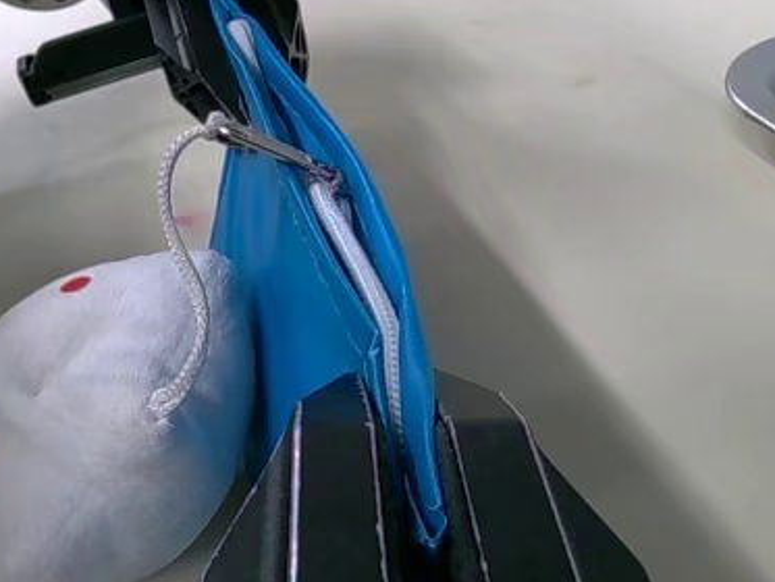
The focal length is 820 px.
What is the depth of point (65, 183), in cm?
29.6
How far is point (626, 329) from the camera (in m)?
0.199
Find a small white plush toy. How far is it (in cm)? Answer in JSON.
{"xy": [86, 441], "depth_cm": 14.8}
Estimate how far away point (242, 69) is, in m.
0.155
